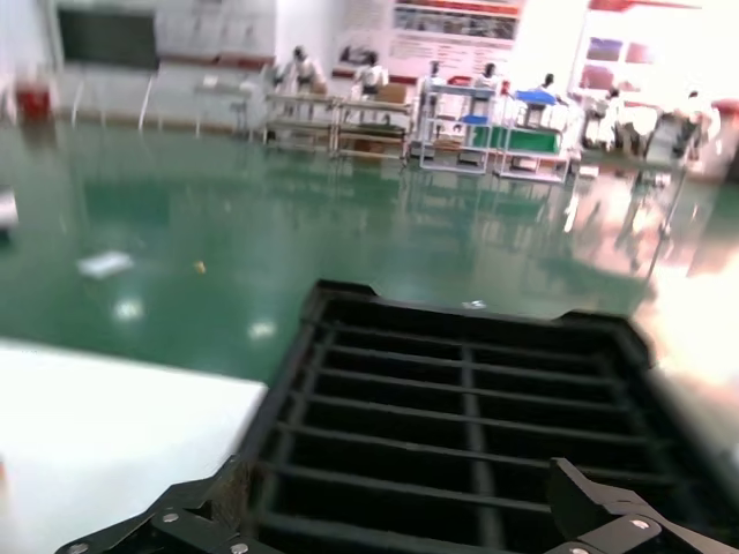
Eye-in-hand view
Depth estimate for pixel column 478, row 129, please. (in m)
about 5.67 metres
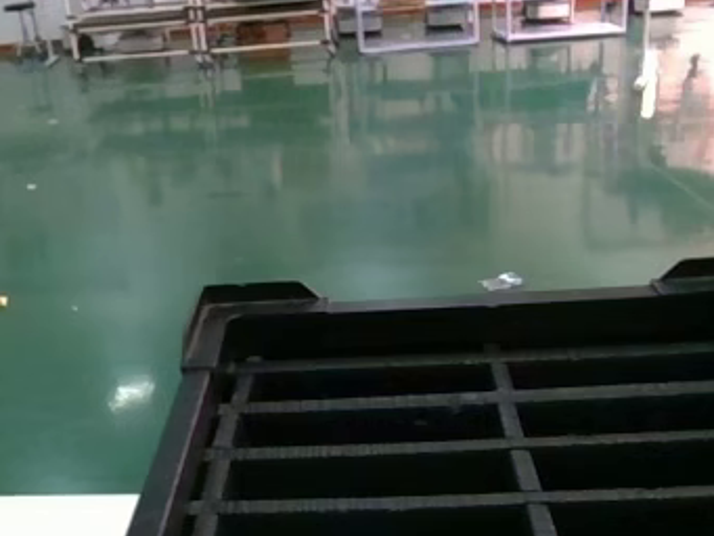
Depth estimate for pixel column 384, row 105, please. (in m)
about 4.57 metres
